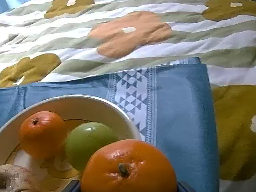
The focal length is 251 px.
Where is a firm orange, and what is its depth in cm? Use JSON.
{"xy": [128, 187], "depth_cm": 11.2}
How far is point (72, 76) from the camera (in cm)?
71.7
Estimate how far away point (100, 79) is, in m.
0.377
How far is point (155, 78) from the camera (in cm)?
34.5
